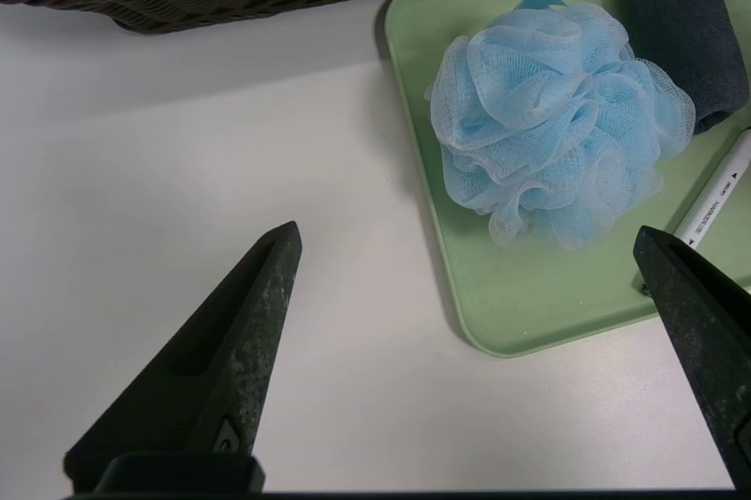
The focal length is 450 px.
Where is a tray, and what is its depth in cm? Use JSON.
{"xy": [544, 304], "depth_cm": 31.6}
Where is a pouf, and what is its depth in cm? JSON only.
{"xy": [551, 122], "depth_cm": 21.3}
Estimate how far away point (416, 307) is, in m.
0.31
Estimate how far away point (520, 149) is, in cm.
22.5
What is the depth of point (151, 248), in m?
0.29
